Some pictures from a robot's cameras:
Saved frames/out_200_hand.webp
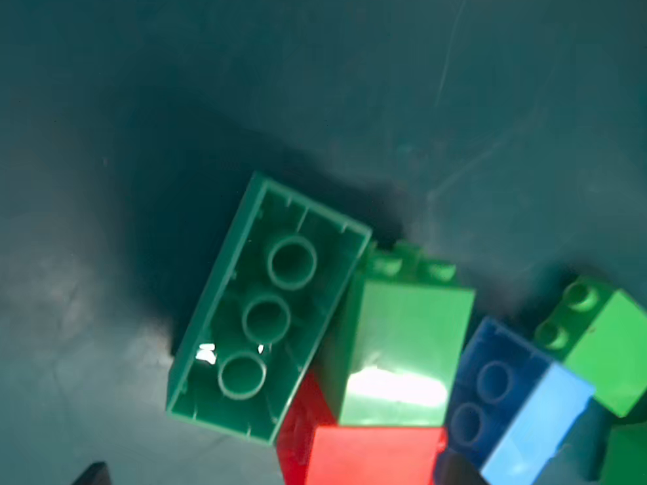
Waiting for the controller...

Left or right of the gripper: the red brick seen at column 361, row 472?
Right
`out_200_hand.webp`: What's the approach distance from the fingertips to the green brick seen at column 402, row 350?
27 mm
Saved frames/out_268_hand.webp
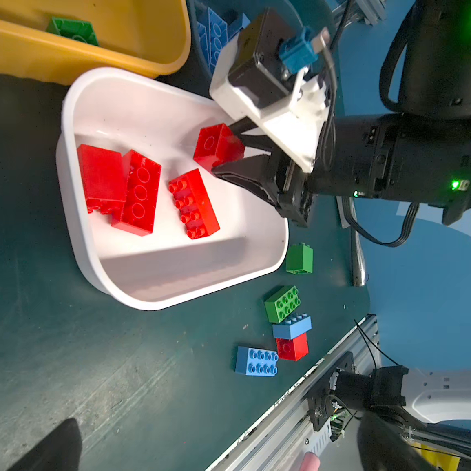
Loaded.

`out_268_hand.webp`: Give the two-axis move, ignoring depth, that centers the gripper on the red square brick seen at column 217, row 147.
Right by 2 mm, up by 67 mm
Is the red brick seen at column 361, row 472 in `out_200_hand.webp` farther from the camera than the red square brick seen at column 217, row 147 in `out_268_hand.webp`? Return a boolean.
False
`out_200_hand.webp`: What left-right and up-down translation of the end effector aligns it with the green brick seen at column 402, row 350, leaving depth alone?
Right by 34 mm, up by 9 mm
